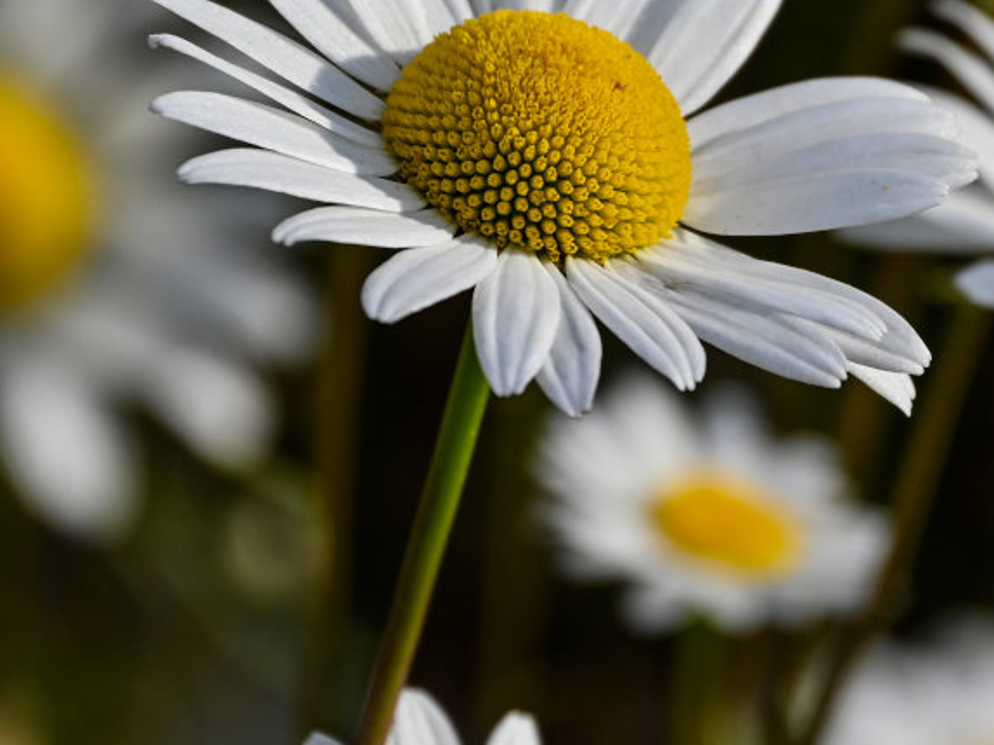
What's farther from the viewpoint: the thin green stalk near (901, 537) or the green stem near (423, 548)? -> thin green stalk
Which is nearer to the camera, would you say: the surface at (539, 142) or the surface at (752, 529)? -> surface at (539, 142)
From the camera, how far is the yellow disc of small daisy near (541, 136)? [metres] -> 0.162
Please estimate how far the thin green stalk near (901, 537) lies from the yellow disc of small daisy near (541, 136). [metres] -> 0.067
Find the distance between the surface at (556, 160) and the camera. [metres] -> 0.163
